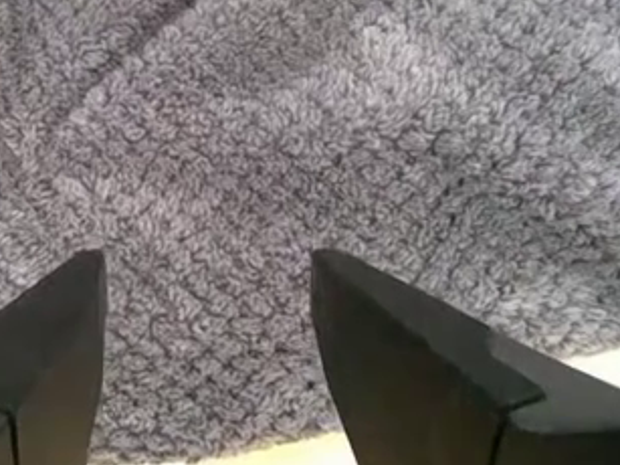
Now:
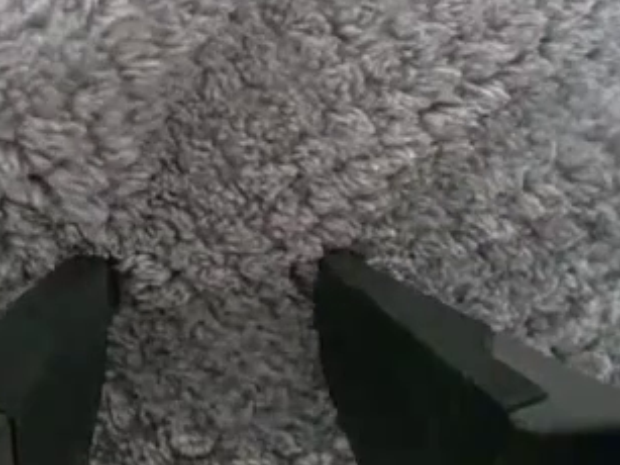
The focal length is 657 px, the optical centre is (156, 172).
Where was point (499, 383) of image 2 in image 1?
on the gripper
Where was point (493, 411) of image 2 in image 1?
on the gripper
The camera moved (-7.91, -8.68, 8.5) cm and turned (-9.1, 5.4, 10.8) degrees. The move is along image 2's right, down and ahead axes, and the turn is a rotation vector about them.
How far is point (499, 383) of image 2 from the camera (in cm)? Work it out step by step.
Same point in image 1: it moves with the camera, so can't triangulate
Depth by eye ≈ 6.3 cm
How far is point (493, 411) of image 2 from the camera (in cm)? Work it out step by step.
Same point in image 1: it moves with the camera, so can't triangulate
Depth by eye ≈ 6.0 cm
